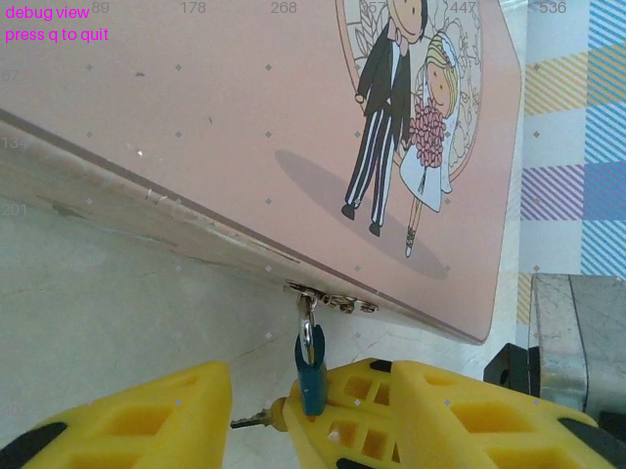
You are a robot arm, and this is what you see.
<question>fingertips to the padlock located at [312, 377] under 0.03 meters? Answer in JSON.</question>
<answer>{"estimate": false}</answer>
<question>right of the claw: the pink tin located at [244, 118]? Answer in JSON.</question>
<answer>{"estimate": false}</answer>
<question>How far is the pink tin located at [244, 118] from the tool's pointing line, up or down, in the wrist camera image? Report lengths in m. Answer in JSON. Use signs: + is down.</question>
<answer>{"down_m": -0.059}</answer>
